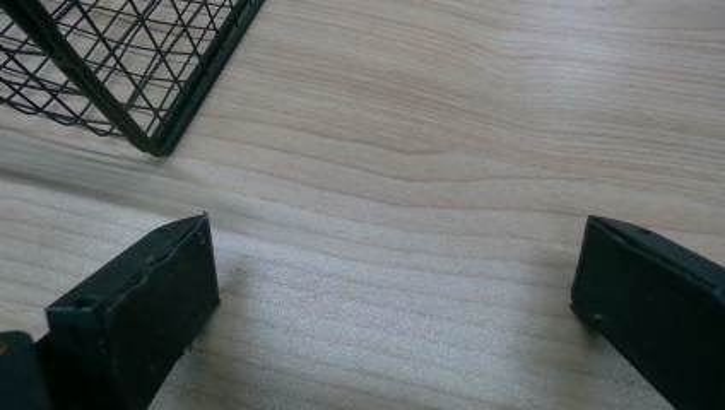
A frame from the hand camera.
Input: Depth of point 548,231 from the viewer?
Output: 10.3 cm
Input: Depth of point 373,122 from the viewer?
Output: 12.0 cm
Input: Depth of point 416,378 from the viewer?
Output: 8.6 cm
